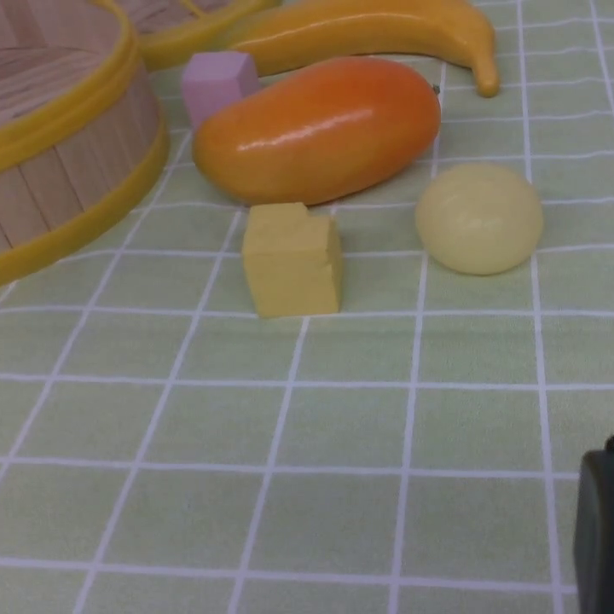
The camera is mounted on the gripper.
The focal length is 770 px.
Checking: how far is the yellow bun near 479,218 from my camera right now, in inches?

12.6 in

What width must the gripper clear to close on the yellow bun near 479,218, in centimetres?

5.4 cm

